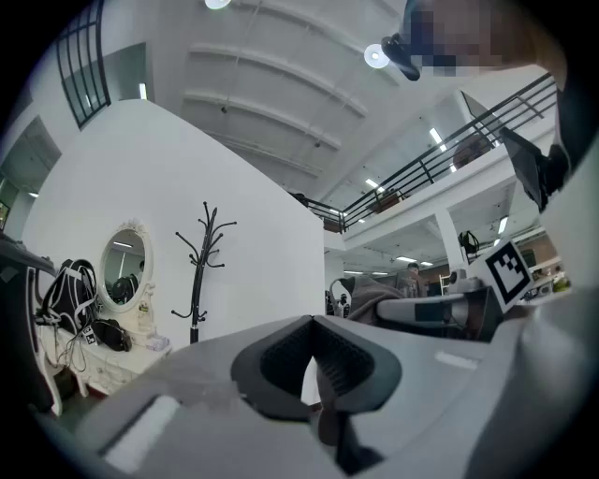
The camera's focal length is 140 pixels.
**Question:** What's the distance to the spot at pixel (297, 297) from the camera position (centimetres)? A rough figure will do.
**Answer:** 121 centimetres

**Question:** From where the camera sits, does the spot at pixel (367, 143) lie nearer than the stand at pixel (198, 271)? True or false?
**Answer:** false

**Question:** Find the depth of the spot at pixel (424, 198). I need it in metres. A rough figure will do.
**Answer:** 2.12 metres

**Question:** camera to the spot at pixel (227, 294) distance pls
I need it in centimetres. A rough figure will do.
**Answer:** 96 centimetres

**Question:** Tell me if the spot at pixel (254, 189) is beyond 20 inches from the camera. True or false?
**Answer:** true

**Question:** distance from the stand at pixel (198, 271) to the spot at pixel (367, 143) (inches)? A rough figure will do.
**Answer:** 193 inches

